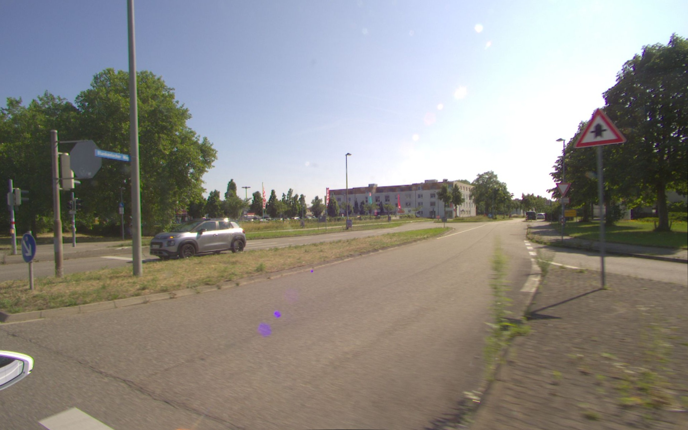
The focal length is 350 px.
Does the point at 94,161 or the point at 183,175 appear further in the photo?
the point at 183,175

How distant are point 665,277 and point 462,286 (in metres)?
5.58

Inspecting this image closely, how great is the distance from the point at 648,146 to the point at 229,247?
2500 centimetres

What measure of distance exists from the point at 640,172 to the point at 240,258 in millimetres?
23528

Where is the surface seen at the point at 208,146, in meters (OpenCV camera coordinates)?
(-14.42, -7.71, 37.38)

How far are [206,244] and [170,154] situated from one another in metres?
24.7

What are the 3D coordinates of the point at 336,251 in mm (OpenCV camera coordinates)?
(-337, 1237, 15022)

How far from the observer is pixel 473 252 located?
15.9 m

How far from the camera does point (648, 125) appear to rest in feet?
68.2

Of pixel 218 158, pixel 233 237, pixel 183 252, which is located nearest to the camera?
pixel 183 252

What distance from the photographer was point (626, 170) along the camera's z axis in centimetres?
2265

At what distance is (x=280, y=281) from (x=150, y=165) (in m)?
30.1

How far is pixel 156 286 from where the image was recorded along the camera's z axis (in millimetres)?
7503

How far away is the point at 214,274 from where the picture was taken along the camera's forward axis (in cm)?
906

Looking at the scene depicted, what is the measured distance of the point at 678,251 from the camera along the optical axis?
552 inches

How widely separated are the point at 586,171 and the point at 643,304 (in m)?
31.9

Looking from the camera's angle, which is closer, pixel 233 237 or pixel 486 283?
pixel 486 283

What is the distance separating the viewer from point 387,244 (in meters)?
18.7

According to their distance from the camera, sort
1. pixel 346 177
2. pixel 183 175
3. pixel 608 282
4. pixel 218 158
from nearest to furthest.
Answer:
pixel 608 282
pixel 183 175
pixel 218 158
pixel 346 177

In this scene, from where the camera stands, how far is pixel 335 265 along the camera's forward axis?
11.6 metres

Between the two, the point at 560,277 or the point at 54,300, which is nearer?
the point at 54,300

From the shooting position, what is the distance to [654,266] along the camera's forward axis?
36.4 feet

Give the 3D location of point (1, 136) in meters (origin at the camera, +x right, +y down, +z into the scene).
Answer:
(-36.29, -8.64, 37.20)
